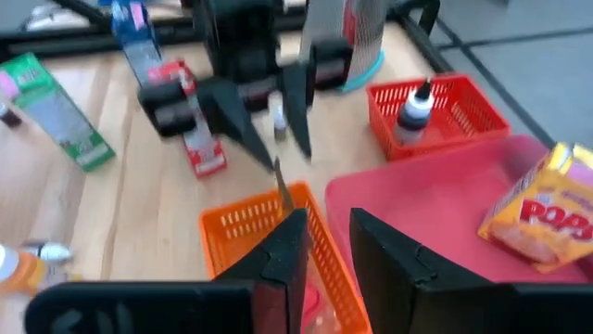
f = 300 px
<question>how much to move the arm left or right and up or down so it lines up with the basket located at (243, 227)
Give it in centimeters.</question>
<answer>7.0 left, 11.6 down</answer>
<question>Depth estimate for the small bottle located at (414, 110), please. Give it in centimeters. Leave out the unit.</question>
<answer>32.5</answer>
<question>So is the small bottle located at (414, 110) left of the fingers, or right of them?</question>
<answer>right</answer>
<question>how much further forward from the jaw tips to the basket located at (243, 227)
Give it in centimeters. Leave out the unit.</question>
<answer>18.1</answer>
